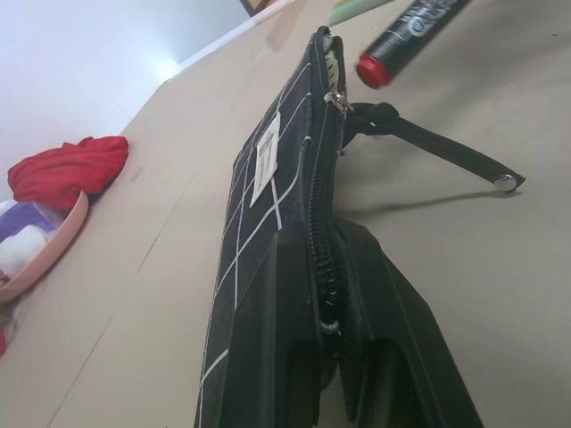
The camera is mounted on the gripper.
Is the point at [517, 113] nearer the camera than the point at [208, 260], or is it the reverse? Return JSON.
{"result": "point at [517, 113]"}

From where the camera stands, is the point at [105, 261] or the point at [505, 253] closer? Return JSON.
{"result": "point at [505, 253]"}

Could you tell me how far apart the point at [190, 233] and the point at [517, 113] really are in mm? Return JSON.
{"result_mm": 222}

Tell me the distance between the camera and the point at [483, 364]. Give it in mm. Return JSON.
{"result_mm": 105}

